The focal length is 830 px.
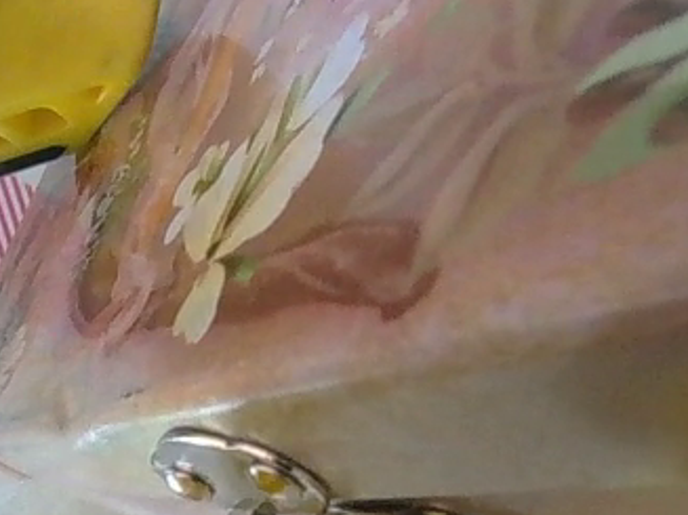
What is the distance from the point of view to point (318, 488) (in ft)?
0.254

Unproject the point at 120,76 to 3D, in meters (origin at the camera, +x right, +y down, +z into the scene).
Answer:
(-0.038, -0.030, 0.142)

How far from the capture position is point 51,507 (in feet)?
1.144

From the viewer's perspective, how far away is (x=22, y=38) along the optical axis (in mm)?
145

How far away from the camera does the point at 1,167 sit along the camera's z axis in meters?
0.166

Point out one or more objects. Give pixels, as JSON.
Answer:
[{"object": "silvery hasp", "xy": [217, 459]}]

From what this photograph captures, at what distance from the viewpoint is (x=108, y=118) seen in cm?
15.8

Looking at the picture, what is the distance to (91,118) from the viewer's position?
15.4cm

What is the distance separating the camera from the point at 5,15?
0.146 metres

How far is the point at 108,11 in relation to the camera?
142 mm

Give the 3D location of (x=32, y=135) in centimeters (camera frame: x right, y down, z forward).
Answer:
(-5.8, -2.3, 15.5)
